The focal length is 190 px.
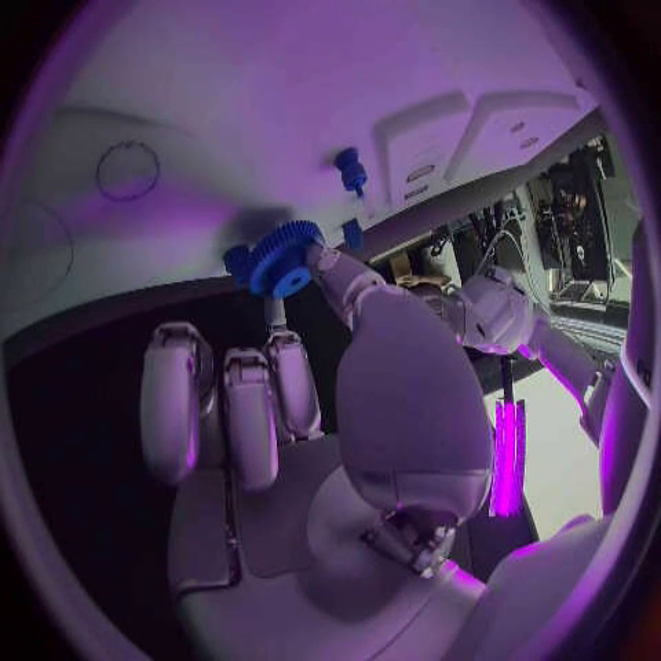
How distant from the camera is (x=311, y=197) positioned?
12.1 centimetres

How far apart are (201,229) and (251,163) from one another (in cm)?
4.7

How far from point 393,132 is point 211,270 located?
16.0cm

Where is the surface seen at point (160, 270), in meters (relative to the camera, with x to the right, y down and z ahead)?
(-0.114, -0.033, 0.096)

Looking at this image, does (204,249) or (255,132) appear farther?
(204,249)

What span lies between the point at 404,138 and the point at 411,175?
0.171 ft

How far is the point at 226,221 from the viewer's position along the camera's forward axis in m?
0.10

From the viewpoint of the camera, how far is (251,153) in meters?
0.06

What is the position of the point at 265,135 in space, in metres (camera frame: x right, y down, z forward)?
(-0.024, -0.063, 0.057)

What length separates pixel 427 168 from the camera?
0.11 meters

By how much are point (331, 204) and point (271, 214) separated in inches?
2.06

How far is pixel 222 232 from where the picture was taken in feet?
0.35

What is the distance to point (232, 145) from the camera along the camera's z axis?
0.175 ft

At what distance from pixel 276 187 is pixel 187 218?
5.1 centimetres

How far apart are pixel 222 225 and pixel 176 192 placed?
42 mm

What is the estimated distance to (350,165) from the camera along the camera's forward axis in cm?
8.9

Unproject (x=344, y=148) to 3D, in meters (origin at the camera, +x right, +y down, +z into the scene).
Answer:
(0.011, -0.080, 0.083)

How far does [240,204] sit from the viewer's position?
91 millimetres

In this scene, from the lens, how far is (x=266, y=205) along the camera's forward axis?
10.5 cm
